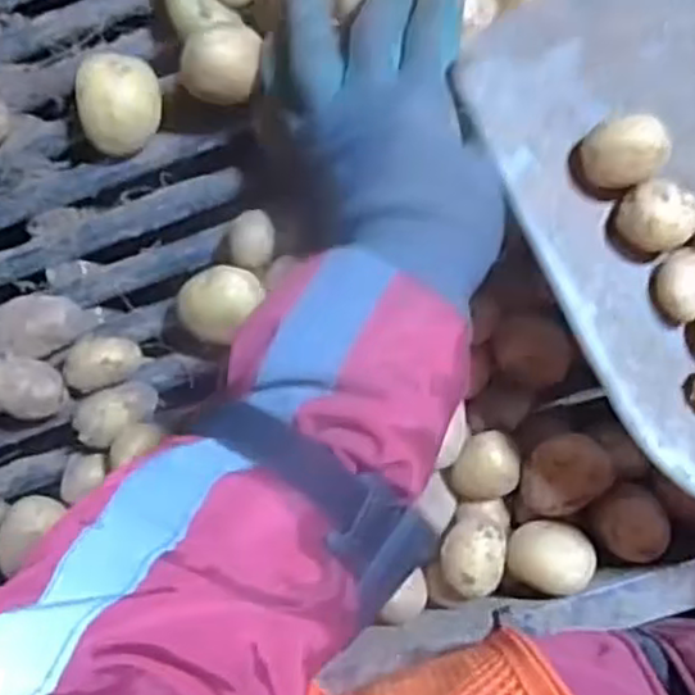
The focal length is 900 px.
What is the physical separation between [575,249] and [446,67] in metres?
0.100

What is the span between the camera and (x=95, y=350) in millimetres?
512

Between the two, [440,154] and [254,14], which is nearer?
[440,154]

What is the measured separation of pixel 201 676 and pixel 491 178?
0.778 ft

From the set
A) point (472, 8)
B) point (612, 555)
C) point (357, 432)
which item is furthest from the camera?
point (612, 555)

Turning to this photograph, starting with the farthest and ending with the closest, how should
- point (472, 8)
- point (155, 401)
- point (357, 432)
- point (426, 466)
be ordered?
point (155, 401) > point (472, 8) > point (426, 466) > point (357, 432)

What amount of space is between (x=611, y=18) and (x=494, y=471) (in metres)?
0.226

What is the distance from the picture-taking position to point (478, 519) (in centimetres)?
47.5

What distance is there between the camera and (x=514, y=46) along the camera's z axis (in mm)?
386

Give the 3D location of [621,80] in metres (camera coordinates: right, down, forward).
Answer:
(0.120, -0.117, 0.390)

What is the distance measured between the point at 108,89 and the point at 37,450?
22.8 centimetres

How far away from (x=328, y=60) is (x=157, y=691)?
285 millimetres

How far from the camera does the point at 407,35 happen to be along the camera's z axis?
0.414 metres

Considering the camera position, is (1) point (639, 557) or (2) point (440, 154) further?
(1) point (639, 557)

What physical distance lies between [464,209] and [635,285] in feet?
0.274

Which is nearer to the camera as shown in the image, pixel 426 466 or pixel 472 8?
pixel 426 466

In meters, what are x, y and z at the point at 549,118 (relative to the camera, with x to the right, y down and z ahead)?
(0.090, -0.102, 0.396)

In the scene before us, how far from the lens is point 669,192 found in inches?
14.80

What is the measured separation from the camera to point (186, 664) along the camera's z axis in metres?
0.284

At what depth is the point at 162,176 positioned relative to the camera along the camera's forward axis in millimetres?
542

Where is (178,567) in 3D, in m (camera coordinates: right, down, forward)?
(-0.054, 0.071, 0.294)

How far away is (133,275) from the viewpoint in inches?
21.05

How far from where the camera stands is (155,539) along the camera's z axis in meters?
0.302
